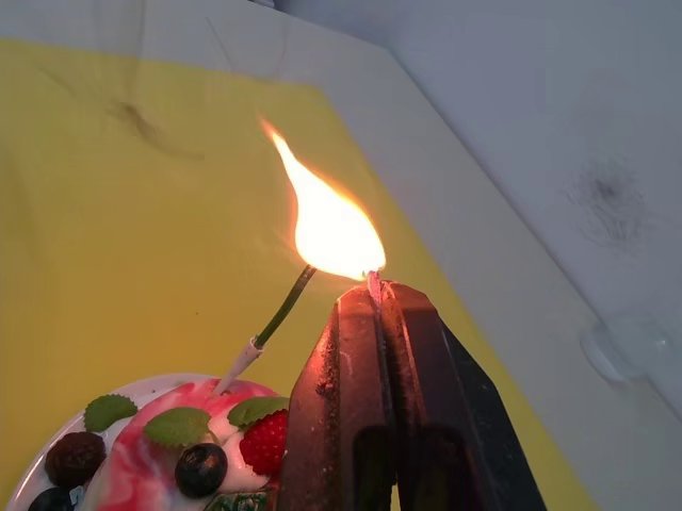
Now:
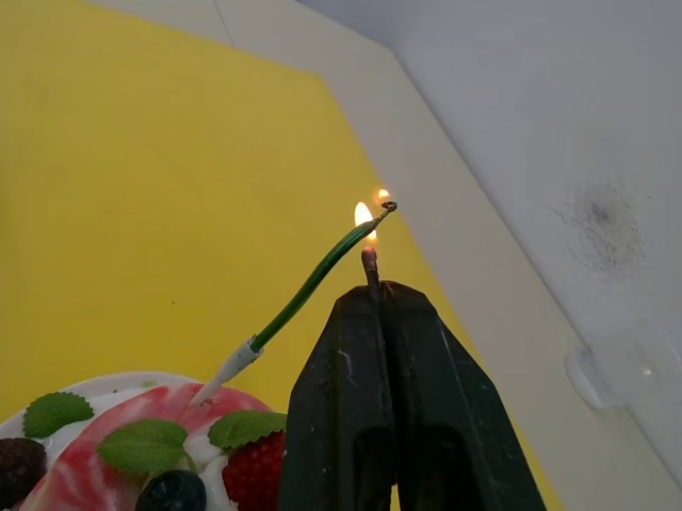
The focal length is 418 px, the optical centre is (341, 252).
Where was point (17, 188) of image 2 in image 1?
[57, 227]
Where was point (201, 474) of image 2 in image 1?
[223, 446]
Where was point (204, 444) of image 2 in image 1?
[224, 424]
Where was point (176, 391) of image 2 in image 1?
[200, 385]
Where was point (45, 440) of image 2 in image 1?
[102, 433]
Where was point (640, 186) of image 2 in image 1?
[643, 159]
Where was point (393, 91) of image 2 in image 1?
[391, 90]
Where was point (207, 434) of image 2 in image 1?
[226, 417]
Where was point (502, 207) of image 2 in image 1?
[508, 192]
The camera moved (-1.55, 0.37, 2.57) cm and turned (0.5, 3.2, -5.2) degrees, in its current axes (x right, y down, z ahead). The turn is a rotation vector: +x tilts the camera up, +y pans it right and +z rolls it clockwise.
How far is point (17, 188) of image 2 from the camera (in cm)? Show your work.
Same point in image 1: (57, 227)
Lens distortion: small
With the camera's turn undone = (57, 227) rotated by (-0.5, -3.2, 5.2) degrees = (25, 202)
Parallax in y = 202 - 188 = 14 px
Pixels from centre = 202 - 252 = -50 px
Depth = (focal length * move down - pixels from centre * move ahead) / parallax = (418 * 0.37 - (-50) * 2.57) / 14 = (154.66 - (-128.5)) / 14 = 283.16 / 14 = 20.2 cm
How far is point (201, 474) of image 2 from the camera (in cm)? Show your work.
Same point in image 1: (223, 446)
Lens distortion: small
With the camera's turn undone = (223, 446) rotated by (-0.5, -3.2, 5.2) degrees = (179, 441)
Parallax in y = 441 - 474 = -33 px
Pixels from centre = 441 - 252 = 189 px
Depth = (focal length * move down - pixels from centre * move ahead) / parallax = (418 * 0.37 - 189 * 2.57) / (-33) = (154.66 - 485.73) / (-33) = -331.07 / (-33) = 10.0 cm
